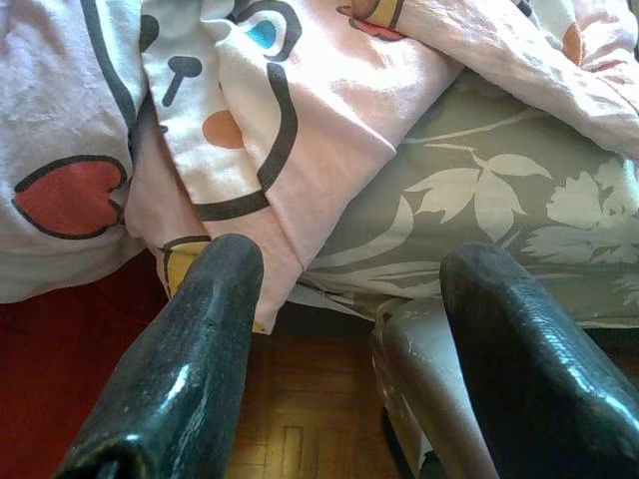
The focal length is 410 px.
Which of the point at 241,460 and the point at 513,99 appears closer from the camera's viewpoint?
the point at 513,99

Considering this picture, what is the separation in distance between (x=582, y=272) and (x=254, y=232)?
0.26m

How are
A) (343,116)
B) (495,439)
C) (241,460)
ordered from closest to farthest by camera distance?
(495,439), (343,116), (241,460)

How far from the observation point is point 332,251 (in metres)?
0.29

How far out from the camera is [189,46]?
0.24m

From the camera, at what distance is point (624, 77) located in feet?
0.78

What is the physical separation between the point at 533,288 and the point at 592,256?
269 mm

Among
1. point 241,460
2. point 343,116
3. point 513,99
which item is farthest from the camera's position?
point 241,460

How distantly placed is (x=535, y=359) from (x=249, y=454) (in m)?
0.60

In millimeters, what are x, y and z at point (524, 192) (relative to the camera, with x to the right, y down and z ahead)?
(135, -31, 262)

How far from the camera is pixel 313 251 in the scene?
247mm

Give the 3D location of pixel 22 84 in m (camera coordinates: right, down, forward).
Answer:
(-0.156, -0.082, 0.213)

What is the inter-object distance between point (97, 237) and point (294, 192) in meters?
0.14

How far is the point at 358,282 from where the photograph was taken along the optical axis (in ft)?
1.10

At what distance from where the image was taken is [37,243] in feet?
0.79

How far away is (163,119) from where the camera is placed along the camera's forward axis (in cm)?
24.2

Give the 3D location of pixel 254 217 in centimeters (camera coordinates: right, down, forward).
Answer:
(-3.7, -1.3, 23.4)

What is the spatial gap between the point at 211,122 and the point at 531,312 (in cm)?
21.4

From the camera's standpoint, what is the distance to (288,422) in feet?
1.93

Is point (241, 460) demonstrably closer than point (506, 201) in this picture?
No

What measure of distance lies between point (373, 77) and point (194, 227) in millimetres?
137

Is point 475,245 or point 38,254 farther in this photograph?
point 38,254

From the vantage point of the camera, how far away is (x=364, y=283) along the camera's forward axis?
337 millimetres
